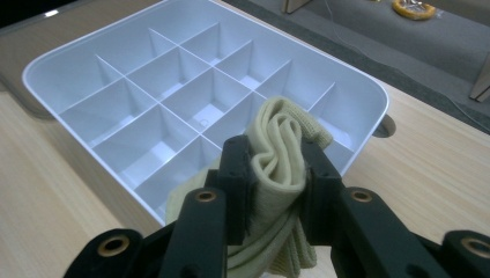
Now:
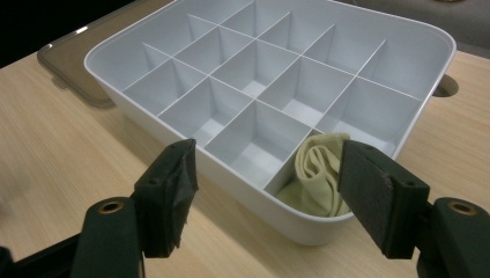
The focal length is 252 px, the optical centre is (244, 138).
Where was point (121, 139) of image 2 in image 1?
[64, 157]
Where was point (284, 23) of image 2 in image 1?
[245, 51]
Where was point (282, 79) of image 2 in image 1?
[234, 112]
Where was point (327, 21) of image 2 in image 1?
[284, 55]
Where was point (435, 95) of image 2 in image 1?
[375, 136]
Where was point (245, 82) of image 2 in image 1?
[201, 106]
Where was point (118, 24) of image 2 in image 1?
[75, 22]
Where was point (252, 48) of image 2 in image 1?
[209, 74]
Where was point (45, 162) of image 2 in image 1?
out of view
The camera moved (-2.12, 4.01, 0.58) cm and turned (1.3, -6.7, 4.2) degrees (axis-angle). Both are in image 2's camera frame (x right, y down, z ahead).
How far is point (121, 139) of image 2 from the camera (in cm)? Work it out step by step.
In image 1: (64, 157)
Lens distortion: small
Corrected for the turn = (64, 157) rotated by (-1.3, 6.7, -4.2) degrees = (107, 172)
Disparity in y = 172 − 139 = 33 px
Pixels from centre = 172 − 138 = 34 px
Depth = (focal length × move down − pixels from centre × move ahead) / disparity = (252 × 4.01 − 34 × 0.58) / 33 = (1010.52 − 19.72) / 33 = 990.8 / 33 = 30.0 cm
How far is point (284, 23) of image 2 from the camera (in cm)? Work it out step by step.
In image 1: (245, 51)
Lens distortion: small
Corrected for the turn = (245, 51) rotated by (-1.3, 6.7, -4.2) degrees = (268, 56)
Disparity in y = 56 − 23 = 33 px
Pixels from centre = 56 − 138 = -82 px
Depth = (focal length × move down − pixels from centre × move ahead) / disparity = (252 × 4.01 − (-82) × 0.58) / 33 = (1010.52 − (-47.56)) / 33 = 1058.08 / 33 = 32.1 cm
